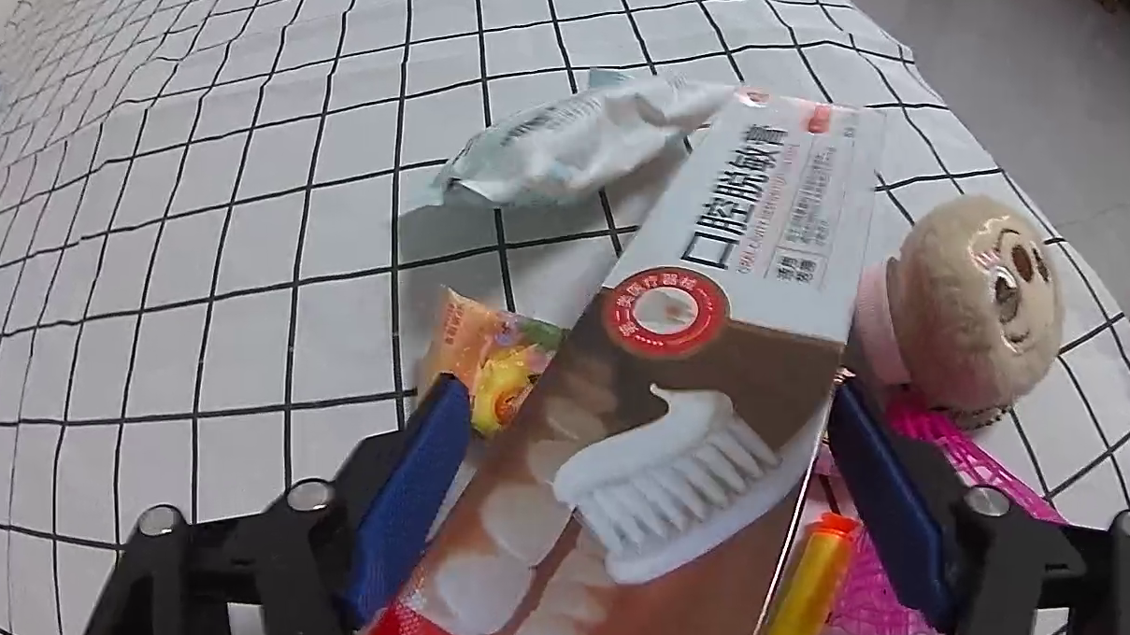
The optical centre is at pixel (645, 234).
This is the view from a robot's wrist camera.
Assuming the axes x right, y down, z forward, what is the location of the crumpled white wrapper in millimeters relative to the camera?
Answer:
-23, -26, 180
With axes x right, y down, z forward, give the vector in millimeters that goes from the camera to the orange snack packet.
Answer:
-42, 33, 148
